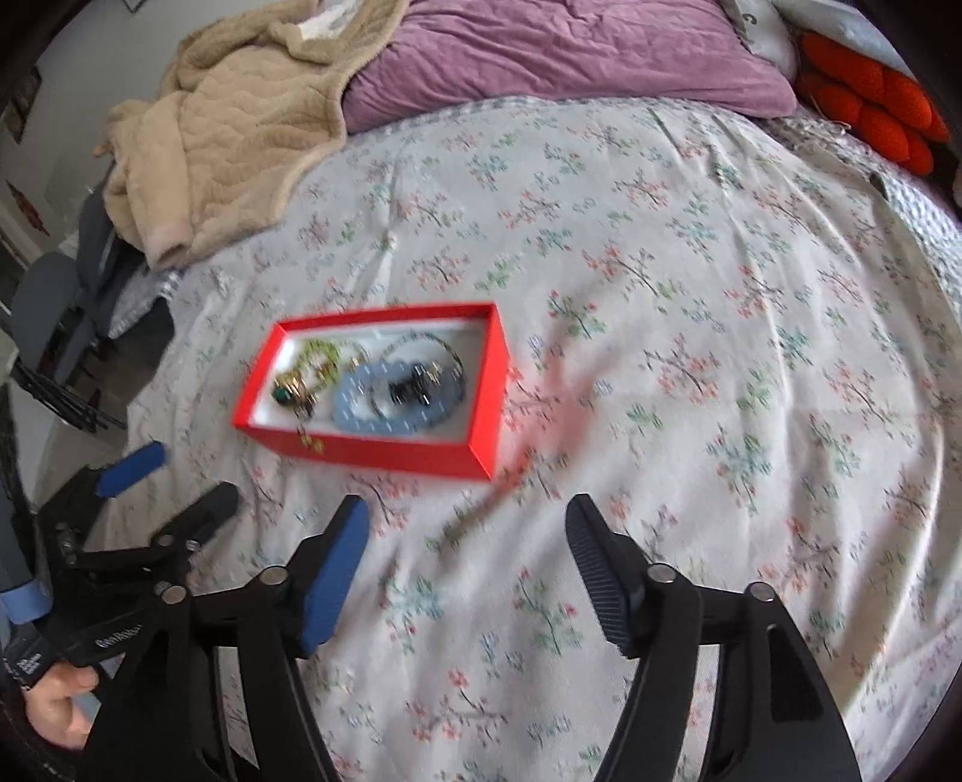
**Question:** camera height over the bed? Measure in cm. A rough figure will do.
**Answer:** 21 centimeters.

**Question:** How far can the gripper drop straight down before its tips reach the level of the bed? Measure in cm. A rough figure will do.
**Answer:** 8 centimeters.

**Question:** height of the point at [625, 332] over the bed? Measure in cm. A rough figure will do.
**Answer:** 0 centimeters.

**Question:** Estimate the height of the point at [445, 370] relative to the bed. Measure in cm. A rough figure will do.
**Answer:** 3 centimeters.

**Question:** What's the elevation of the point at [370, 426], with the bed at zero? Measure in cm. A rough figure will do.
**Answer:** 4 centimeters.

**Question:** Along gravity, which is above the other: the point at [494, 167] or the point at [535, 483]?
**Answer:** The point at [494, 167].

